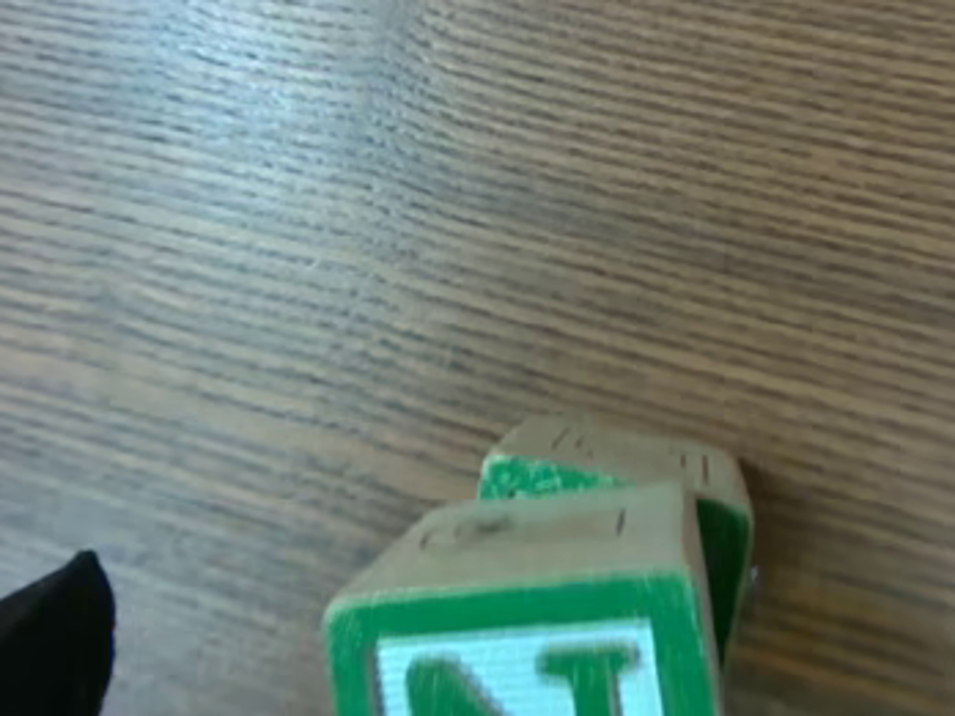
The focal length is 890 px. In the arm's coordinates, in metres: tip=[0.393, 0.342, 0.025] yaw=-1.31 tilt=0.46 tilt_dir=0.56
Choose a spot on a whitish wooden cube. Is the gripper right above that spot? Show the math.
Whitish wooden cube: at (522, 629)
Going straight down, the gripper lands at: (538, 614)
Error right in the picture ~ 0.002 m
Error up in the picture ~ 0.009 m
Picture right, in the arm's axes = (cos(yaw), sin(yaw)) = (cos(-1.31), sin(-1.31)) = (0.258, -0.966)
Picture up, in the arm's axes = (-sin(yaw), cos(yaw)) = (0.966, 0.258)
Move = error right * picture right + error up * picture up = 0.002 * (0.258, -0.966) + 0.009 * (0.966, 0.258) = (0.009, 0.000) m
New position = tip + move = (0.393, 0.342) + (0.009, 0.000) = (0.402, 0.342) m
Distance to move = sqrt(0.009**2 + 0.000**2) = 0.009 m
Lined up (within 0.02 m)? 0.009 < 0.02, so yes
